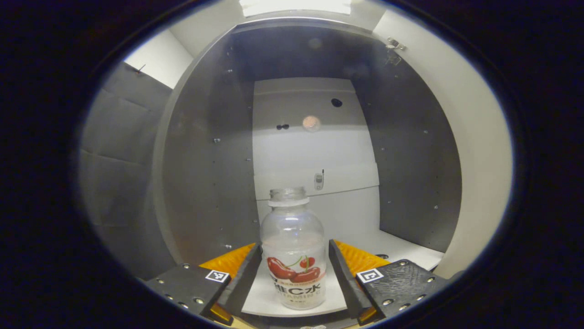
Q1. quick q: the spot at [309, 252] farther from cam than the open dark cabinet at pixel [205, 173]?
A1. no

Q2. Quick one: the spot at [289, 82] nearer the lens than the spot at [229, 182]?
A2. no

Q3. Which is closer to the camera if you compare the spot at [202, 195] and the spot at [266, 190]?
A3. spot at [202, 195]

Q4. I'd like the distance from the camera to the spot at [281, 277]. (in m)
A4. 0.107

Q5. Kindly provide the distance between the spot at [266, 190] and the spot at [309, 252]. (in m)
A5. 0.277

